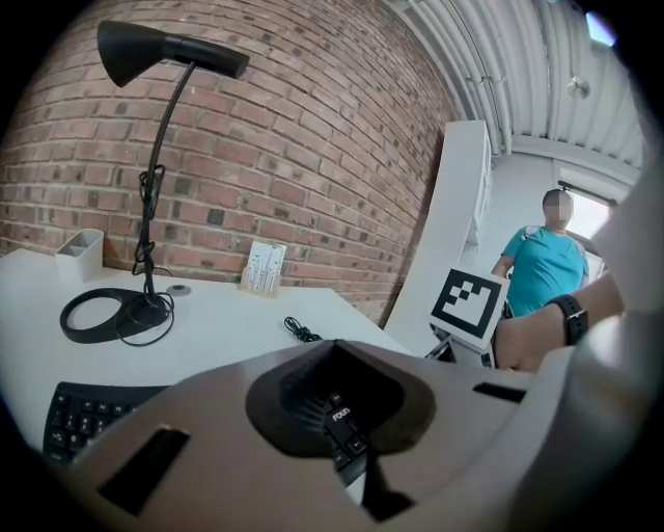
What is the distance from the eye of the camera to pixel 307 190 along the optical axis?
46.0 cm

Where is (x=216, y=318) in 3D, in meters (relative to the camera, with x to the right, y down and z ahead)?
(-0.221, 0.101, 0.250)

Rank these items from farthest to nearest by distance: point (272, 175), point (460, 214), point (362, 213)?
point (460, 214)
point (362, 213)
point (272, 175)

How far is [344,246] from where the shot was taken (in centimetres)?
62.3

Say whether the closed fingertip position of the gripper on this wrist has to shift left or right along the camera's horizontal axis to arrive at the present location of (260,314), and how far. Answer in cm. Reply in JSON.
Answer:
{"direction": "left", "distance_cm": 16.5}

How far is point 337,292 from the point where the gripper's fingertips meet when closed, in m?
0.584

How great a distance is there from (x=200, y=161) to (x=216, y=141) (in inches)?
2.47

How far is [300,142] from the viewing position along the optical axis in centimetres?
38.9

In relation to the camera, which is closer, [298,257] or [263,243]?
[263,243]

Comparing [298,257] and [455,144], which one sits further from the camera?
[455,144]

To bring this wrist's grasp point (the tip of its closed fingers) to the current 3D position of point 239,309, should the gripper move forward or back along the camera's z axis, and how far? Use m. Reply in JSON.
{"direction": "forward", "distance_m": 0.195}

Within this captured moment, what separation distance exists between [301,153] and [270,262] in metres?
0.335

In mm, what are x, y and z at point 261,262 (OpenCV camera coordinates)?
(-187, -8, 395)

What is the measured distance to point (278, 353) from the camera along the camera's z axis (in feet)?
0.266

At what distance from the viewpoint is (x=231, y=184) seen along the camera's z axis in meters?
0.337

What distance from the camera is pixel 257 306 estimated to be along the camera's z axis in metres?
0.344

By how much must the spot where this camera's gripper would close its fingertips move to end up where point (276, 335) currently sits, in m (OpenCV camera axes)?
(-0.114, 0.078, 0.162)

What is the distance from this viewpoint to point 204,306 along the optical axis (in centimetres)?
26.7

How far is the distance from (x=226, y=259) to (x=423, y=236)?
0.956 metres

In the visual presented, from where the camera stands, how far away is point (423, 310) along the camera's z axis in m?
0.811

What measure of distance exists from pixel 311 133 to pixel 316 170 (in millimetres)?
120

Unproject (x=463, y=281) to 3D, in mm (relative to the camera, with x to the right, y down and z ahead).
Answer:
(121, 15, 120)

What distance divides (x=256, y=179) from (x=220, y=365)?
424 mm

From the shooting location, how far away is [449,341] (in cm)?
11.0

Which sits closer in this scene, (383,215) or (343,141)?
(343,141)

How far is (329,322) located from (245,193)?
0.400 m

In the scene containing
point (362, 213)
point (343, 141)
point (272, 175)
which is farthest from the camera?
point (362, 213)
